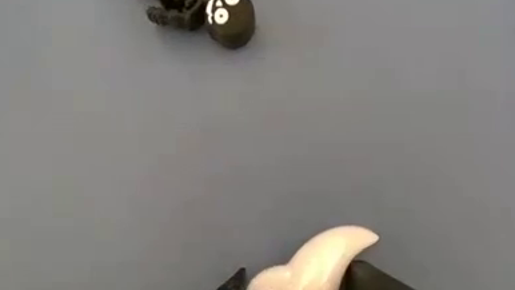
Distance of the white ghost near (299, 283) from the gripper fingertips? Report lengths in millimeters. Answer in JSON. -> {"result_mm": 12}
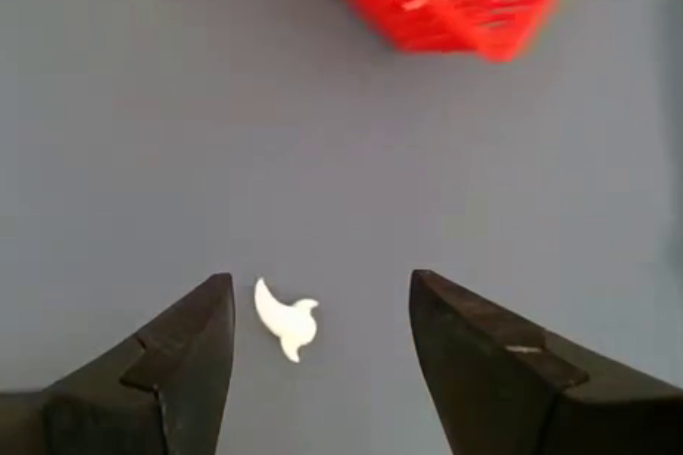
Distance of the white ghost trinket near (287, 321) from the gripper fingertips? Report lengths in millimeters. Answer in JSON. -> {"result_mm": 92}
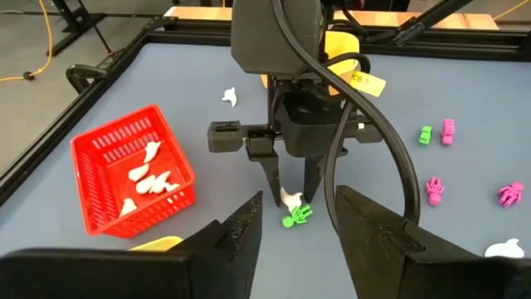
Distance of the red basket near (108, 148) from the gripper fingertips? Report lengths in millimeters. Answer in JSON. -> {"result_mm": 336}
